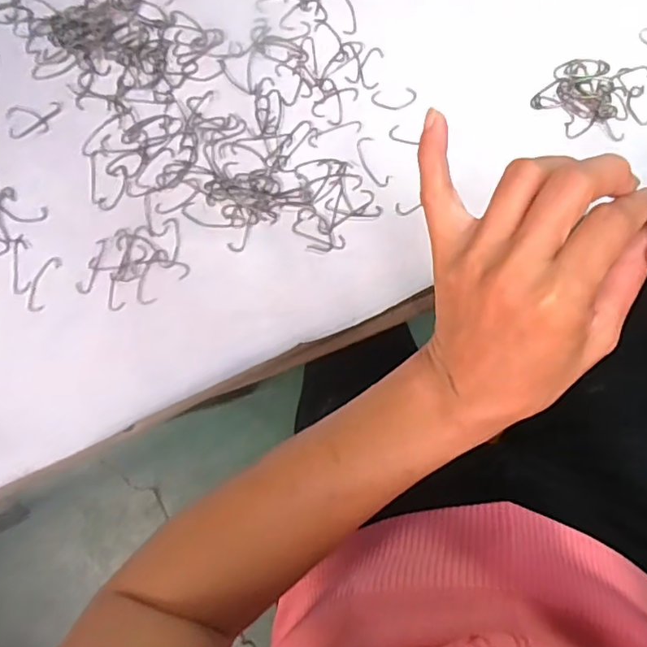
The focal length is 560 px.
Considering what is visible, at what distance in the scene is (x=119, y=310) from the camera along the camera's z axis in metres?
0.422

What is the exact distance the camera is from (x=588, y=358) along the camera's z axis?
0.218 meters

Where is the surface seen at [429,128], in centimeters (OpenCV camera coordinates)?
(4.7, -8.5, 23.0)

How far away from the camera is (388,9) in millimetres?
403

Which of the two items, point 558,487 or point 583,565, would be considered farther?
point 558,487

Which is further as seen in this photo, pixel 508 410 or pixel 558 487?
pixel 558 487

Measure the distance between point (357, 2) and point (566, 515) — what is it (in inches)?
16.75

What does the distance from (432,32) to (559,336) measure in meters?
0.303

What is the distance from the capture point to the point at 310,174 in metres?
0.408

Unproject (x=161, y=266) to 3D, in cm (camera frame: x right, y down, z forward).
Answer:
(-11.0, -4.3, 41.8)

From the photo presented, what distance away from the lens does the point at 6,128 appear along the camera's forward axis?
442 mm

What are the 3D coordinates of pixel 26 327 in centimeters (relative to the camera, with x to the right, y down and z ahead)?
(-20.0, -0.1, 43.1)

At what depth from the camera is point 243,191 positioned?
0.412 m

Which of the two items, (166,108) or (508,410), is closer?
(508,410)

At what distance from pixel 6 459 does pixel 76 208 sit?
177 mm

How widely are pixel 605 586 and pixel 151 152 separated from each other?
427mm

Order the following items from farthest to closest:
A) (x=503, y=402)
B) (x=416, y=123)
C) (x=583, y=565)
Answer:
(x=416, y=123), (x=583, y=565), (x=503, y=402)

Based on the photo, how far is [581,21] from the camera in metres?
0.378

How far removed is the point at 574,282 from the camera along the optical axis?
0.192m

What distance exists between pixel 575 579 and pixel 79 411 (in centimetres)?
34.0

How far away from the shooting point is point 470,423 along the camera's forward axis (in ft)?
0.786

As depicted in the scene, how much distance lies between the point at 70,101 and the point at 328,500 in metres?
0.351

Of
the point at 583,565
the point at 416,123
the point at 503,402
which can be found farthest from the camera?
the point at 416,123
